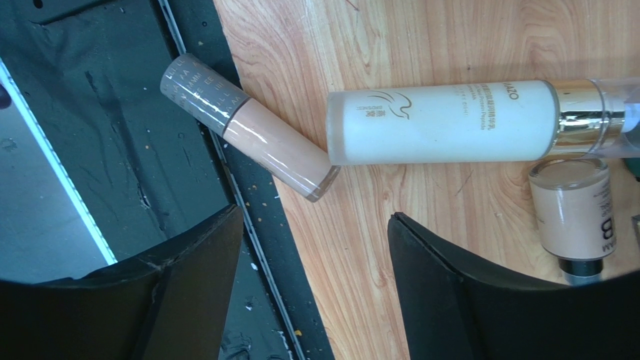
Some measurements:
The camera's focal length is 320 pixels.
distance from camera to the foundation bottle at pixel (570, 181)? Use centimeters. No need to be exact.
18 cm
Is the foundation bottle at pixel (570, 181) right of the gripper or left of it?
right
